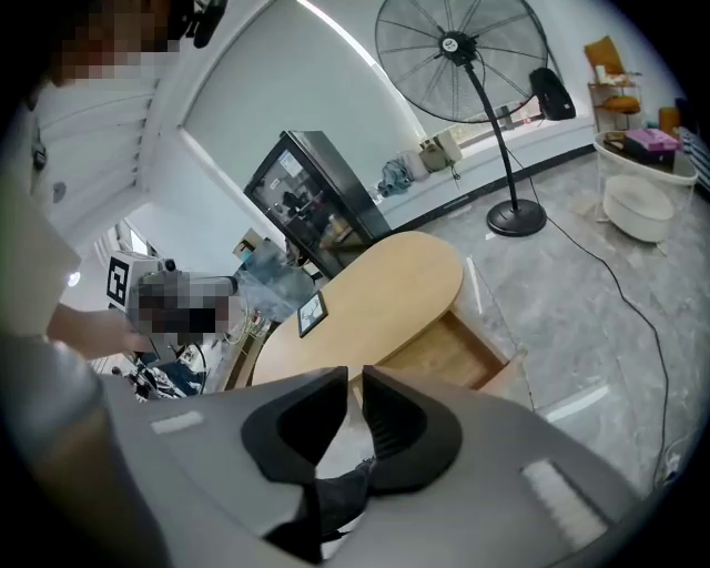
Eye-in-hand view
How far into the scene is the spot at x=450, y=217, counting from the camera? A rough figure will do. 126 cm
Judge whether the drawer at x=444, y=350 lies more than 19 cm away from the camera. yes
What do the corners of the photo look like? The corners are dark because of the round fisheye view.
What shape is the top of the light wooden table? The tabletop is an elongated oval with rounded ends.
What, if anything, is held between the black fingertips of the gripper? The gripper isn't holding anything.
